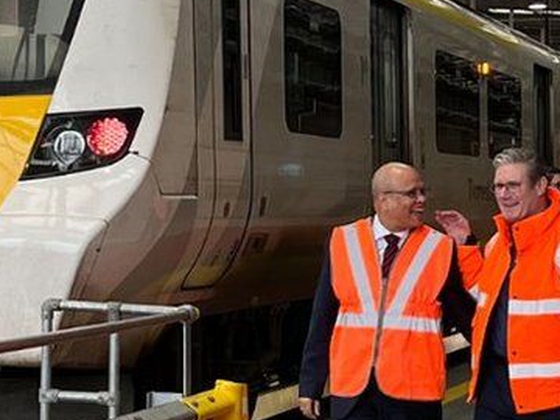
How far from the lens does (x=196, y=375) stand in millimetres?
10402

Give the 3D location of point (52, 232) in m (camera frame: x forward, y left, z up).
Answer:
(8.27, 1.07, -0.11)

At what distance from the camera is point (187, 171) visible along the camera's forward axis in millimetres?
8868

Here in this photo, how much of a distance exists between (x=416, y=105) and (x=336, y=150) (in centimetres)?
187

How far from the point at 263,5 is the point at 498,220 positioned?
149 inches

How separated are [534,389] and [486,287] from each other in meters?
0.47

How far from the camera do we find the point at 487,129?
50.2 feet

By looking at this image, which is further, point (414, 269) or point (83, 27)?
point (83, 27)

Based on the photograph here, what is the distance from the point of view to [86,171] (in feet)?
27.7

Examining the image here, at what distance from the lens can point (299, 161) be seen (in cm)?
1055

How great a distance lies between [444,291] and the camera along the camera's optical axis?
673 centimetres

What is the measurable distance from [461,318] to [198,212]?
8.43ft

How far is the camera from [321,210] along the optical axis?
11.0 meters

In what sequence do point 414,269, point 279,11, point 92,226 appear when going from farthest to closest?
point 279,11, point 92,226, point 414,269

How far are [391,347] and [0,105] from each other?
2.92 metres

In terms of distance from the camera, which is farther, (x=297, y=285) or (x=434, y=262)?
(x=297, y=285)

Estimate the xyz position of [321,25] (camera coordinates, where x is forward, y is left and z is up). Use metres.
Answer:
(10.92, -0.26, 1.15)

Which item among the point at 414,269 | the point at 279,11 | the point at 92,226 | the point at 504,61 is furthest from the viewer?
the point at 504,61

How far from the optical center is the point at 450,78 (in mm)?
14013

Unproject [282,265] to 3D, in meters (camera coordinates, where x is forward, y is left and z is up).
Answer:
(10.93, -0.02, -0.35)

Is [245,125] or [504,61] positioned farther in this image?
[504,61]

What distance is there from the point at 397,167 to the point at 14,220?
237 centimetres

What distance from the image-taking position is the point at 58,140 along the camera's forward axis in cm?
854
